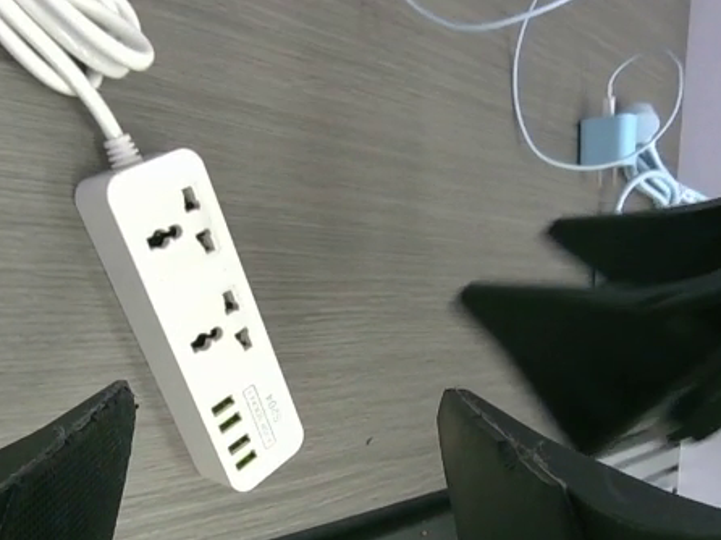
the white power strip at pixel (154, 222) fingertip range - 0.140 metres
